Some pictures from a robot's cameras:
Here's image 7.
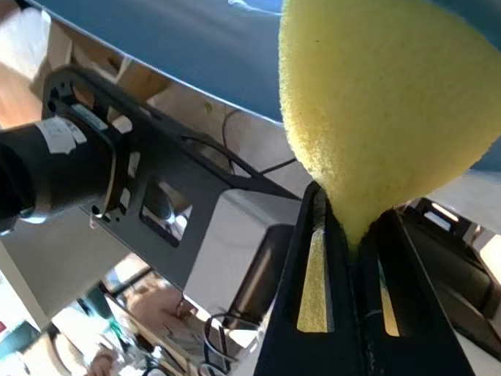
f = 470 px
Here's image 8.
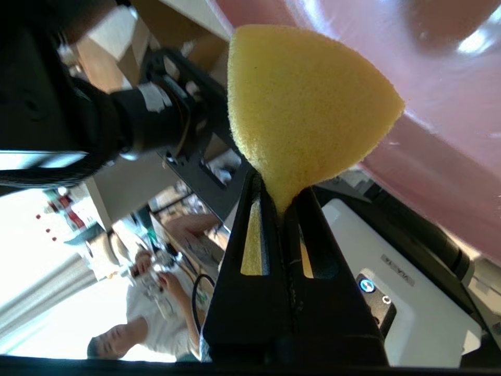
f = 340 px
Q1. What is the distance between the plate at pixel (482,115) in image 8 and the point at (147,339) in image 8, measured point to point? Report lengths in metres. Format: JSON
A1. {"result_m": 1.968}

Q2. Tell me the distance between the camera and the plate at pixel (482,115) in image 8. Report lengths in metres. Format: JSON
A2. {"result_m": 0.190}

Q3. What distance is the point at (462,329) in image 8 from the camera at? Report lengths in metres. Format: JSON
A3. {"result_m": 0.311}

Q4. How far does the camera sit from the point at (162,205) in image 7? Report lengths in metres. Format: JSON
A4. {"result_m": 0.452}

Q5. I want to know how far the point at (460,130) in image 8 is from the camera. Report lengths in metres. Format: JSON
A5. {"result_m": 0.203}

